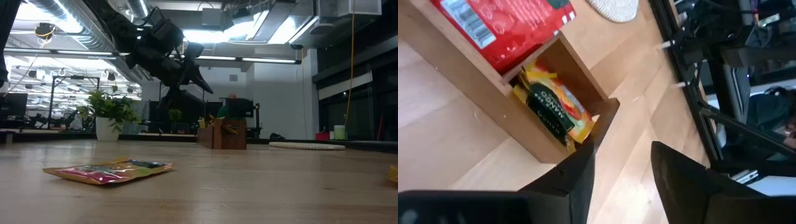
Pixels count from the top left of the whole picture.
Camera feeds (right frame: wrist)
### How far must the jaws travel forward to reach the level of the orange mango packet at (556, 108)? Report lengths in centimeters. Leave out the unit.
4.1

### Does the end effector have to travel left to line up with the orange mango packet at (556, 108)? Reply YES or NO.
YES

